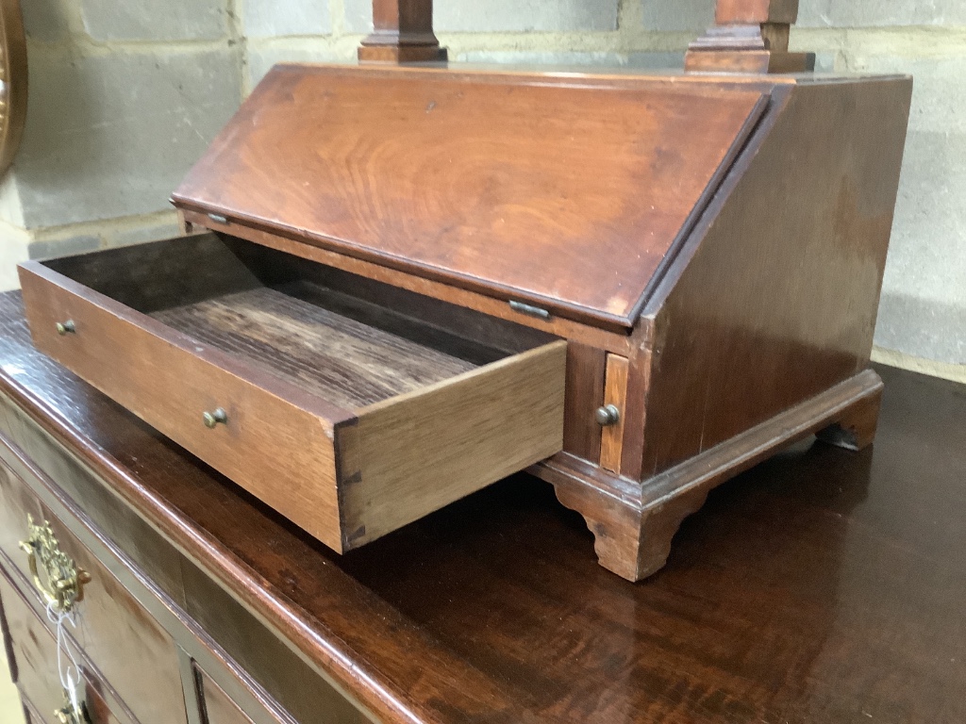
What distance is there between the mahogany bureau box at (x=500, y=287) and the stone block at (x=119, y=130) in centimeters?
=> ~71.3 centimeters.
Does the mahogany bureau box at (x=500, y=287) appear closer to the camera than the stone block at (x=119, y=130) in this picture? Answer yes or no.
=> Yes.
How far do you reckon the sloped desk lid at (x=482, y=175) is from the point at (x=921, y=316) in centimeters?
=> ~39.2 centimeters.
